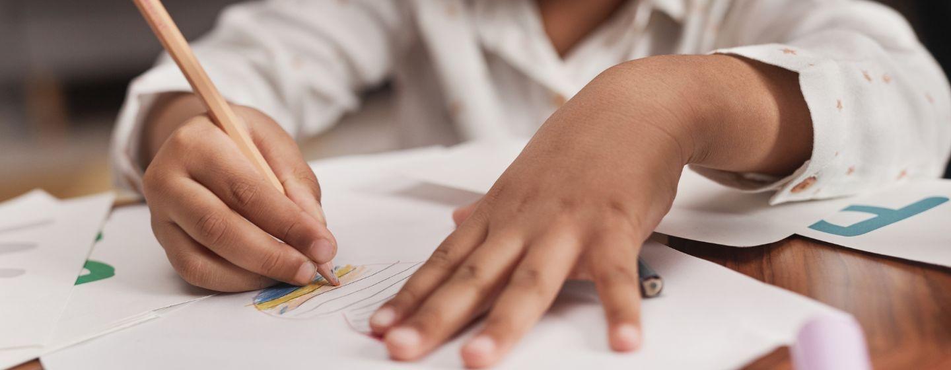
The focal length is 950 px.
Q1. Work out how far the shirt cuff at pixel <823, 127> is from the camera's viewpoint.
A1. 43.2cm or so.

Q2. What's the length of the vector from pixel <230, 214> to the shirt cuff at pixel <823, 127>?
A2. 26.5cm or so.

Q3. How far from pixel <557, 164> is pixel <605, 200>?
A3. Around 2.8cm.

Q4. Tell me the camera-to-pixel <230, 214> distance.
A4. That's 38.8cm.

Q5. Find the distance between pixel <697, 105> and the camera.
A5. 39.2cm or so.

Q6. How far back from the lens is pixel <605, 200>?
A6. Depth: 35.0cm.

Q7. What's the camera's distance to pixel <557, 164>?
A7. I'd estimate 36.8cm.

